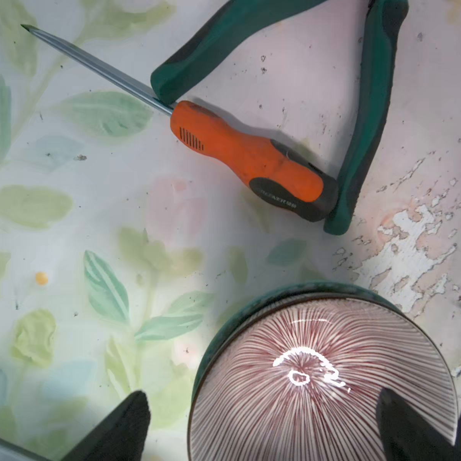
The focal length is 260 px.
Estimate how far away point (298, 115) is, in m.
0.163
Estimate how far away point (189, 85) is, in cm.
15.5
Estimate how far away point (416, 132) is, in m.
0.166
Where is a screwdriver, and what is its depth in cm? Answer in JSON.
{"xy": [283, 178], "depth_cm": 13.6}
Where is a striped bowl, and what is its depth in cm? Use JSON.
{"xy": [296, 370], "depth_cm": 15.0}
